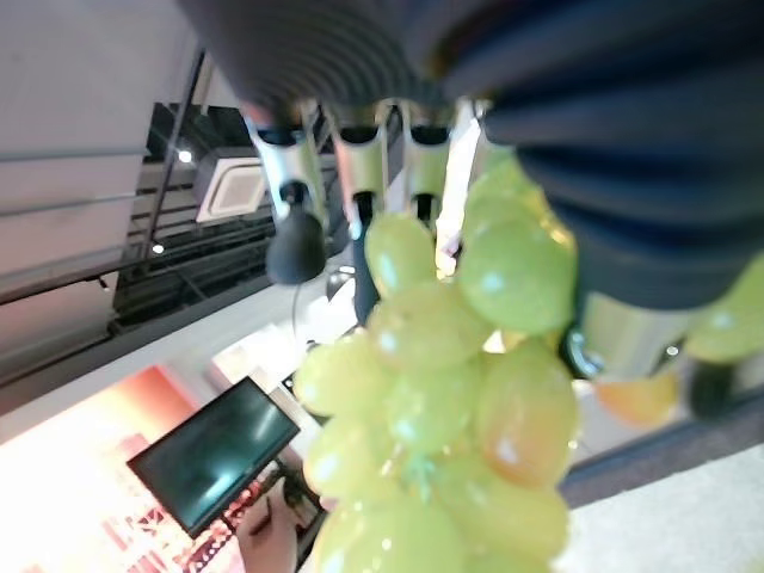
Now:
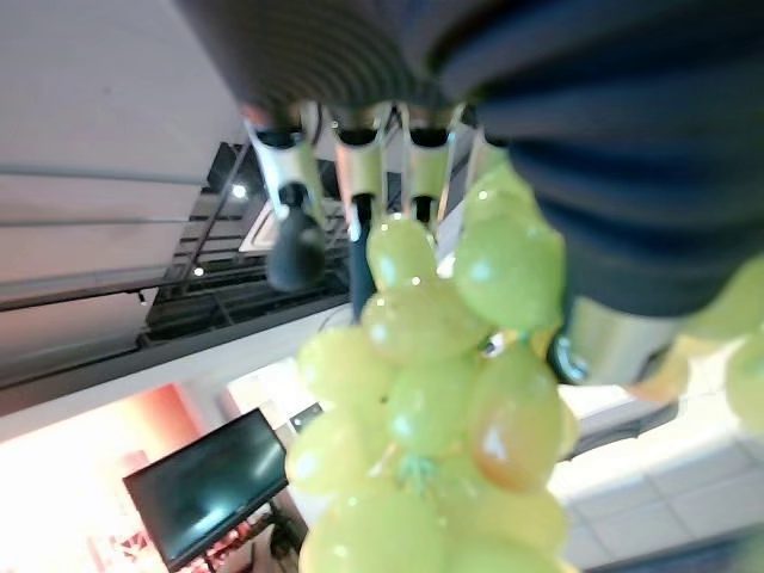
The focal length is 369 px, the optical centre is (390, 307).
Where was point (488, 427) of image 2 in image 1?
moved
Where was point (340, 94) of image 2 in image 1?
on the gripper
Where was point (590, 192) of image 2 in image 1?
on the gripper
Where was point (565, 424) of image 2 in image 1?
moved
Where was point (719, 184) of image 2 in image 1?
on the gripper
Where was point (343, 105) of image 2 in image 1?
on the gripper
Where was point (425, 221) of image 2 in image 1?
on the gripper
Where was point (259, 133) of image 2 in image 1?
on the gripper
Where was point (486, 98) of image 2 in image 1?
on the gripper
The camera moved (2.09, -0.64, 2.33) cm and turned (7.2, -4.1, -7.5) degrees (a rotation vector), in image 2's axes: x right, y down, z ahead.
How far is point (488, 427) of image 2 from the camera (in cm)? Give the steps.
In image 1: it moved, so can't triangulate
Depth by eye: about 8.4 cm
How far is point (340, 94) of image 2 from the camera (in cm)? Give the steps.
In image 1: it moves with the camera, so can't triangulate
Depth by eye: about 8.2 cm
